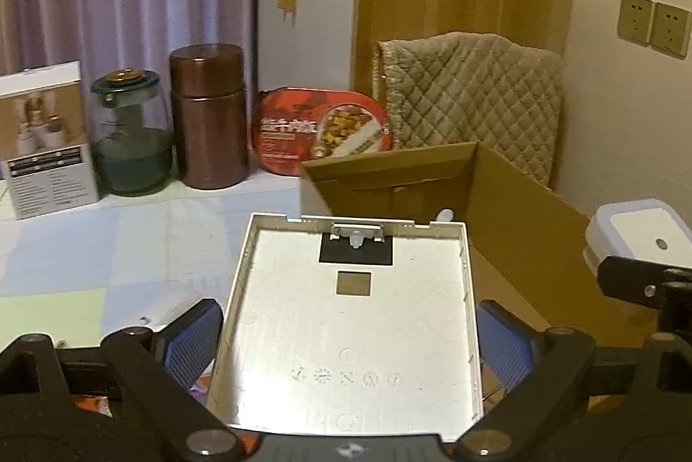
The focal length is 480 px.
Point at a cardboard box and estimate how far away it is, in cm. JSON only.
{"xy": [37, 108], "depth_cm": 50.2}
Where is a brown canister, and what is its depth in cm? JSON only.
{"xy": [209, 91], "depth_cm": 60.5}
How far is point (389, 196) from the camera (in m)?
0.509
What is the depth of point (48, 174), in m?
0.547
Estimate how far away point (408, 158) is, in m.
0.494
